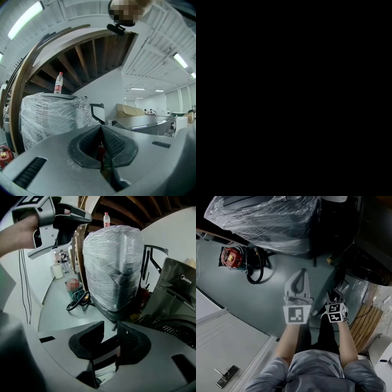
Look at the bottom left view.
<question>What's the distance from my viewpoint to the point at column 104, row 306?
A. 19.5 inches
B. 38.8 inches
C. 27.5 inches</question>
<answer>C.</answer>
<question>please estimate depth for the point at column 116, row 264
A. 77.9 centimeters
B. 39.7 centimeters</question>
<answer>B.</answer>
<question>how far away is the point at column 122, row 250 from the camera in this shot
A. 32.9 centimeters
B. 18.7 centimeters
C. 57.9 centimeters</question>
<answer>A.</answer>
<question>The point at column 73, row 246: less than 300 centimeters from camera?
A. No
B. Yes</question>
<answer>B.</answer>
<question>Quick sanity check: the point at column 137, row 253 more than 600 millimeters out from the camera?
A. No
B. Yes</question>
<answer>A.</answer>
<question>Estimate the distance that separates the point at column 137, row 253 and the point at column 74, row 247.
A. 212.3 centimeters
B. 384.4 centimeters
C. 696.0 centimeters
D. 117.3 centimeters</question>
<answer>A.</answer>
